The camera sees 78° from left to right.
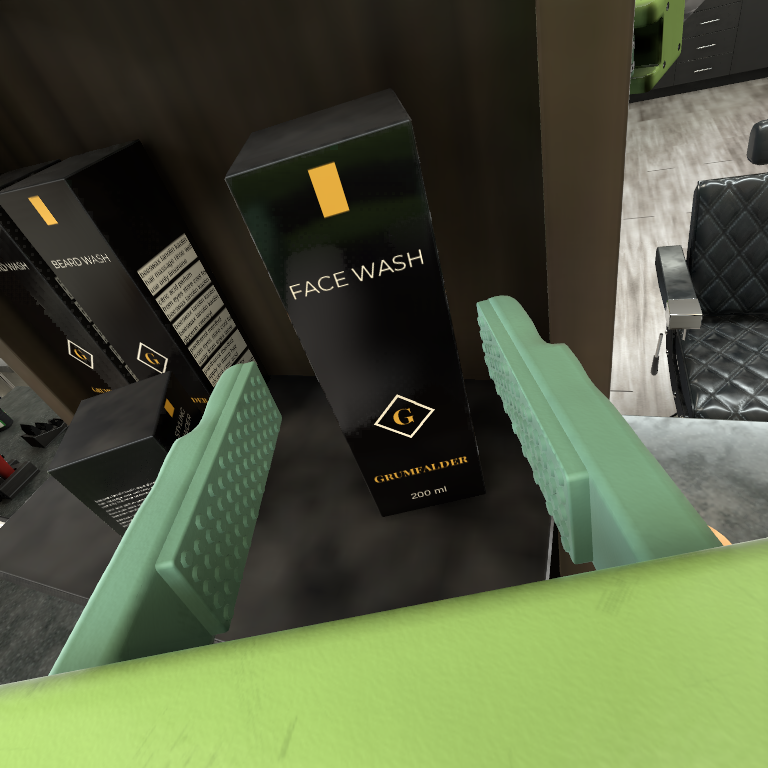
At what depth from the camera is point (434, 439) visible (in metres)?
0.18

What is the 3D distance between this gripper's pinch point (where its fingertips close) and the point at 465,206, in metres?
0.09

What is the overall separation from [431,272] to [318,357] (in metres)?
0.04

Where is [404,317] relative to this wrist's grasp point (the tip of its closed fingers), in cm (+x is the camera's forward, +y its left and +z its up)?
(0.0, -1.0, 1.1)

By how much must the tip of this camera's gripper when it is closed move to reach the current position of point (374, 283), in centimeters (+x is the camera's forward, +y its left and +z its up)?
(-0.8, -0.1, 2.0)

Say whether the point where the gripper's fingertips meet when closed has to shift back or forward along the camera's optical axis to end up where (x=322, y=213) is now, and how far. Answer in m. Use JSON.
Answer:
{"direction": "back", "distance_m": 0.022}

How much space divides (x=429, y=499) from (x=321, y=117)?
0.493ft

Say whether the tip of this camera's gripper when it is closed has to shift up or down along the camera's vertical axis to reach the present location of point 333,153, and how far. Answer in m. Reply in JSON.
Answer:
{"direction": "up", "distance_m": 0.046}

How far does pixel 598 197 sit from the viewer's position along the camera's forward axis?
121 mm

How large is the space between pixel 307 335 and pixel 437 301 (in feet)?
0.14

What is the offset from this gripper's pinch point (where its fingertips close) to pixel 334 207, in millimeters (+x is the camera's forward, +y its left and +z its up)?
(-23, 9, 36)

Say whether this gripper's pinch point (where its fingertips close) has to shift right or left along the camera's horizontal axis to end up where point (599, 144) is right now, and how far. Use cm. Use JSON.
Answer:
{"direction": "right", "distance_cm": 5.5}

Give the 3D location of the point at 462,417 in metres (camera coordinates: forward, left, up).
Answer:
(0.176, -0.029, -0.012)

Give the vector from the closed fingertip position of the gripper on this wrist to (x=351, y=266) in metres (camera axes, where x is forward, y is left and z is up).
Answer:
(-0.012, 0.006, 0.024)

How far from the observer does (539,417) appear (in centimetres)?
8.4

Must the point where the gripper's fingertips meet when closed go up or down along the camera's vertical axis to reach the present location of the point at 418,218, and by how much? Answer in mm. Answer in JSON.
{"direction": "up", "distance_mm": 35}

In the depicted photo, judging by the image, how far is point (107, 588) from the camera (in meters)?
0.08

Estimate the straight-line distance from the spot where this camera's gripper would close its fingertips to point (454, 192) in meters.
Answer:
0.09

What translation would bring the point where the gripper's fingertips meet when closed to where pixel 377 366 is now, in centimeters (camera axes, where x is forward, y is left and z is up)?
(1.2, -0.1, -0.4)

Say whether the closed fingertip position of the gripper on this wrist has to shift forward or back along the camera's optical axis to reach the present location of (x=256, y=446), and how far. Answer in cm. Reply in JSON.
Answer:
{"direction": "back", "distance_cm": 2.3}
